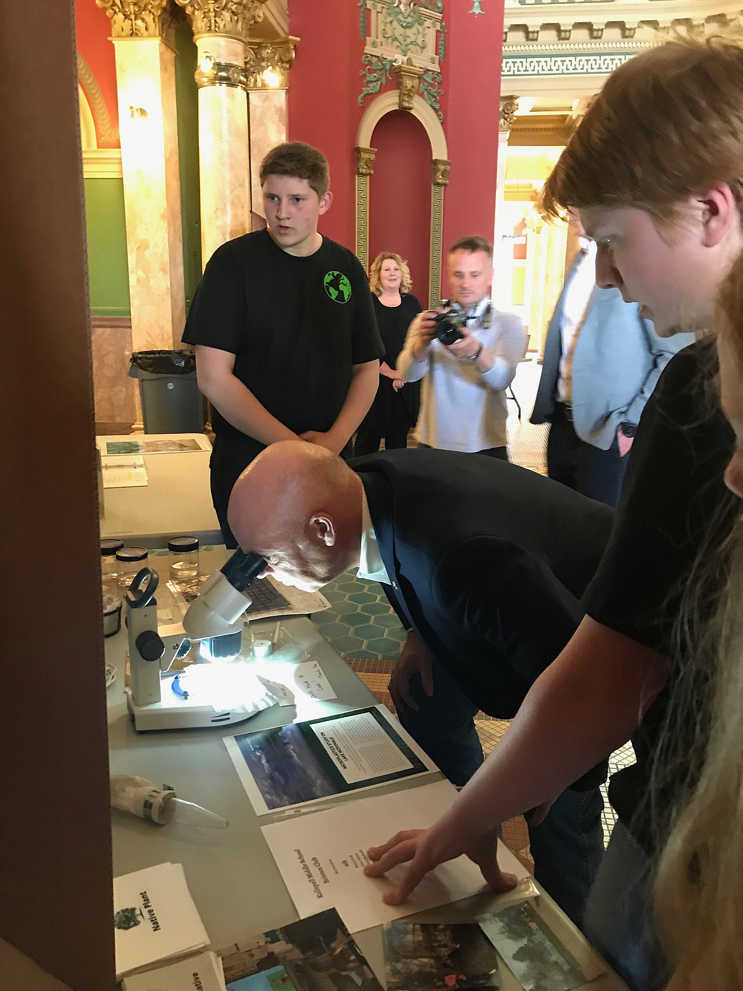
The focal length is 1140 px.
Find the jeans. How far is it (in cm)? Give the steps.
Location: (562, 822)
Edge pixels: (411, 679), (594, 879)
Span in the image = sqrt((594 - 411)**2 + (879 - 679)**2) = 271 px
Actual span ~ 43.5 cm
Distance from the camera = focal length * actual span / span in the image = 1140 * 43.5 / 271 = 183.0 cm
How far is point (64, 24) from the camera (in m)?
1.067
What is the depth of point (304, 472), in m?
1.869
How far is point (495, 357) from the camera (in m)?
3.099
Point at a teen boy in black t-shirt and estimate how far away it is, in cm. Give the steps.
Location: (284, 329)
Edge pixels: (234, 546), (305, 145)
Span in the image = sqrt((305 - 234)**2 + (546 - 145)**2) = 407 px
Actual span ~ 93.3 cm
Distance from the camera = focal length * actual span / span in the image = 1140 * 93.3 / 407 = 261.3 cm
